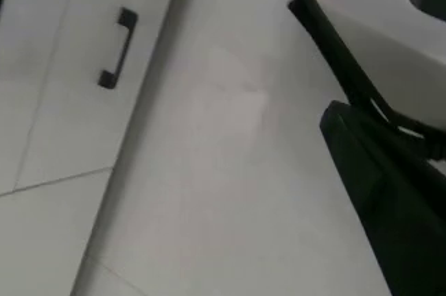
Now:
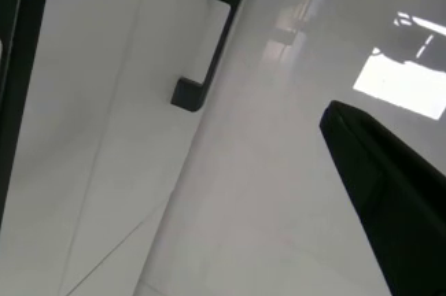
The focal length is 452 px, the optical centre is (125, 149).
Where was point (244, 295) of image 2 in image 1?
[177, 264]
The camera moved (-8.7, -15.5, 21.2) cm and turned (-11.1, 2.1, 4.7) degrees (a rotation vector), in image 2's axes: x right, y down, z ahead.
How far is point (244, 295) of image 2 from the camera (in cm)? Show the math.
Match in image 1: (177, 264)
Lens distortion: small
With the camera's turn undone = (177, 264) rotated by (11.1, -2.1, -4.7) degrees = (164, 170)
Shift in y = 170 - 295 = -125 px
Pixels from centre = 170 - 149 = 21 px
Depth = (focal length × move down - pixels from centre × move ahead) / shift = (452 × (-15.5) - 21 × 21.2) / (-125) = (-7006 - 445.2) / (-125) = -7451.2 / (-125) = 59.6 cm
